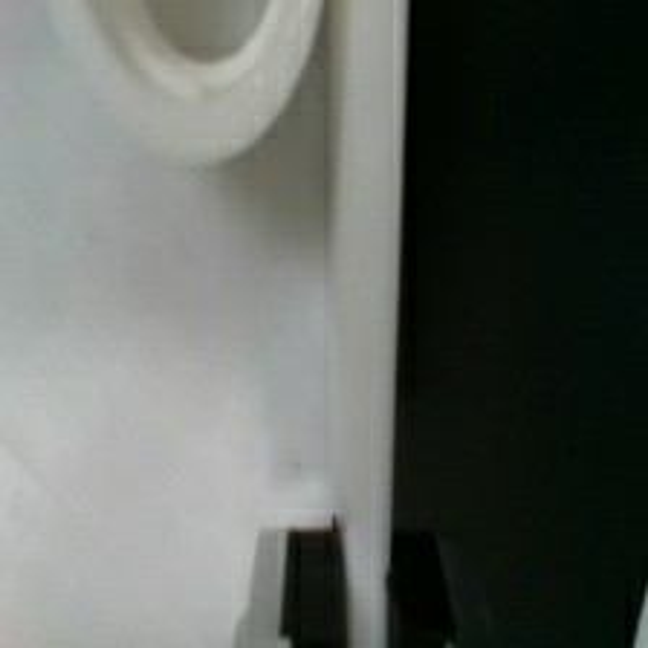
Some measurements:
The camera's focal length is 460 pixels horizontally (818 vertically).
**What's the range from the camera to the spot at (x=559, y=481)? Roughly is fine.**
~5 inches

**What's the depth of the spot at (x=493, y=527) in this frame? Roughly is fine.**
~5 inches

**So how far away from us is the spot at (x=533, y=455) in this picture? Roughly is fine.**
~5 inches

